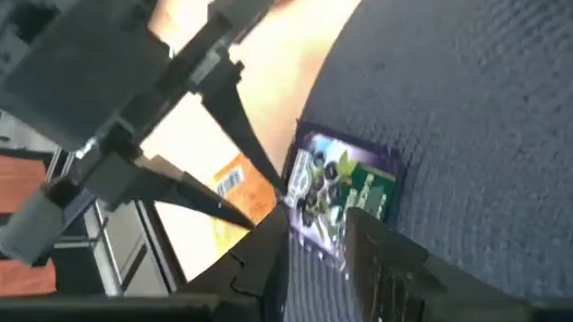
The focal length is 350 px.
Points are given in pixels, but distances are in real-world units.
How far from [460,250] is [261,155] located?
0.111 m

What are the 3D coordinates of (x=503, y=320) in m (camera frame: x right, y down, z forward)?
(0.024, 0.018, 0.039)

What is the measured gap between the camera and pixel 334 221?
7.37 inches

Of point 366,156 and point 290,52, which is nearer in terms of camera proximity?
point 366,156

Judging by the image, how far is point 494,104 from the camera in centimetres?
14.2

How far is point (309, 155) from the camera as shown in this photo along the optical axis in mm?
204

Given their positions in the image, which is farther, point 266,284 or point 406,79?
point 406,79

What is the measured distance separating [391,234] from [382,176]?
0.302 feet

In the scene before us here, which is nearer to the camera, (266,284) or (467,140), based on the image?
(266,284)

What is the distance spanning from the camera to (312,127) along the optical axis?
208mm

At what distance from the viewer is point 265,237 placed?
0.081 m

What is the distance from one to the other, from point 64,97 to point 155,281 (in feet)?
0.763

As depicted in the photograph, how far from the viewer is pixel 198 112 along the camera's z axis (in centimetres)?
30.2

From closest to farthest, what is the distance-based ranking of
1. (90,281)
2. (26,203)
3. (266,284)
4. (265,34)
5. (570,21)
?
1. (266,284)
2. (570,21)
3. (26,203)
4. (265,34)
5. (90,281)

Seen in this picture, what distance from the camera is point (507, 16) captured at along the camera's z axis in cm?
14.3

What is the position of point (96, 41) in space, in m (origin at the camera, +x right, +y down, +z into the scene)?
(-0.065, -0.041, 0.121)

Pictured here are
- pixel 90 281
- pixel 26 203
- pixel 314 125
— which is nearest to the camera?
pixel 26 203

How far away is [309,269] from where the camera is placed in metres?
0.196

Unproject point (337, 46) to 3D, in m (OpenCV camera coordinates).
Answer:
(0.029, -0.066, 0.204)

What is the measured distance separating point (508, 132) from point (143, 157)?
0.169m

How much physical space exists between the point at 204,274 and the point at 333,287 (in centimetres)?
13.4

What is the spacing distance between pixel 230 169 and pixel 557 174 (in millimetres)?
193

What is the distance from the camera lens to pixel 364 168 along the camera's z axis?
179 mm
